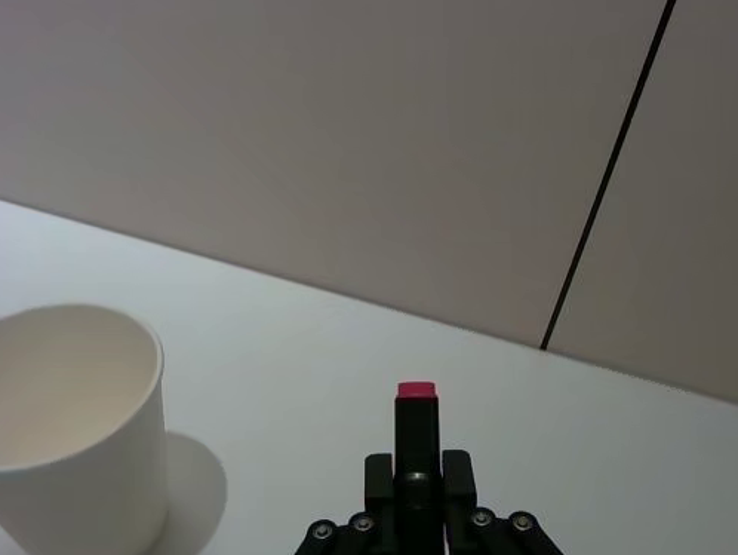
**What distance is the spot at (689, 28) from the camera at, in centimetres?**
27.4 centimetres.

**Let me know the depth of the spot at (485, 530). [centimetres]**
14.0 centimetres.

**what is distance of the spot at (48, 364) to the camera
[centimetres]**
27.3 centimetres.

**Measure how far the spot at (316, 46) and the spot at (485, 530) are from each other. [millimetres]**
292 millimetres.

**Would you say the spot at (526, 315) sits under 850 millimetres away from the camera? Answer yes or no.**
Yes.

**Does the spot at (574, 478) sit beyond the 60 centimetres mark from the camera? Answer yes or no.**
No.

